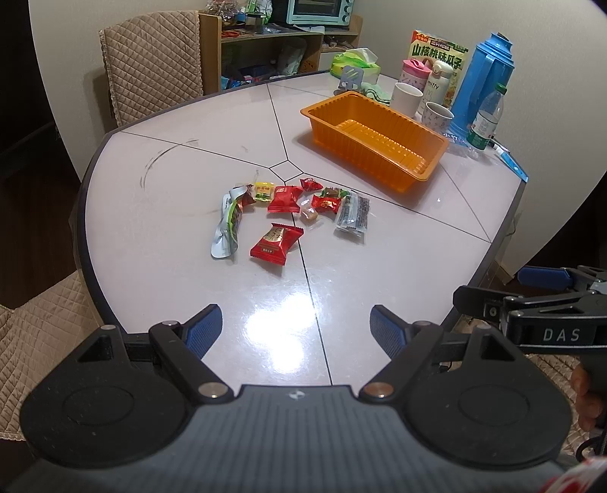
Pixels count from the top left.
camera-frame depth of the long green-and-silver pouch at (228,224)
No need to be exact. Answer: Approx. 15 inches
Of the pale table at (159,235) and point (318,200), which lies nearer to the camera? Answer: The pale table at (159,235)
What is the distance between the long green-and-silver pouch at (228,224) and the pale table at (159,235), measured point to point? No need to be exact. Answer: Approx. 5 inches
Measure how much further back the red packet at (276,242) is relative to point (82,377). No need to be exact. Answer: Approx. 12 inches
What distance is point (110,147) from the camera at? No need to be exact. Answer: Approx. 20 inches
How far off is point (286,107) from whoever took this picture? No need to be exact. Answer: Approx. 26 inches
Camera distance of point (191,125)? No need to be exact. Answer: Approx. 23 inches
